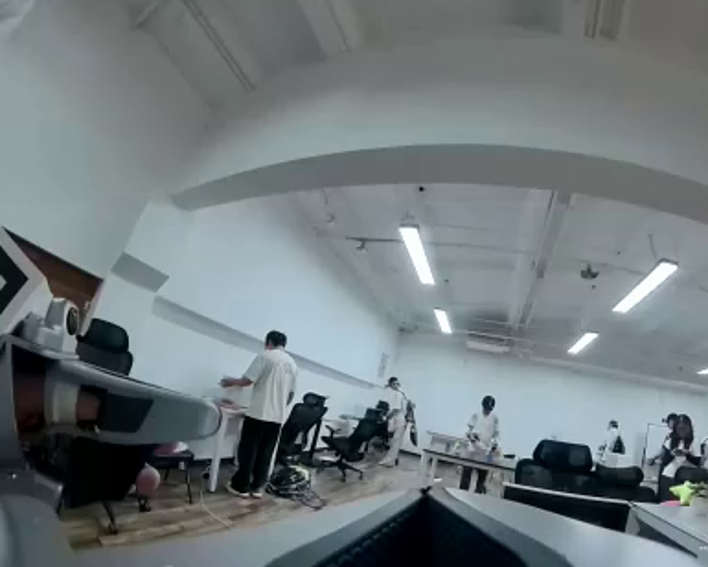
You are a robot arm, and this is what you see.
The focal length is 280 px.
Question: Estimate depth: the point at <265, 330>. Use feet. Format: JSON
Answer: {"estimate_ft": 10.5}

Question: In this image, is the point at <559, 256> over 4 ft away from the camera? Format: JSON
Answer: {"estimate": true}

Question: 4.4 ft — is the point at <236, 266> closer than that to the camera? Format: JSON
Answer: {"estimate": false}

Question: So is the point at <609, 367> further from the camera than 5 ft, would you say? Format: JSON
Answer: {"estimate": true}

Question: Estimate the distance from the camera to the point at <631, 225>. Use feet. Format: JSON
Answer: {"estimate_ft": 7.0}

Question: Where along the depth axis is the point at <530, 186>, counting from the camera in feet? Format: JSON
Answer: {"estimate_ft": 3.4}

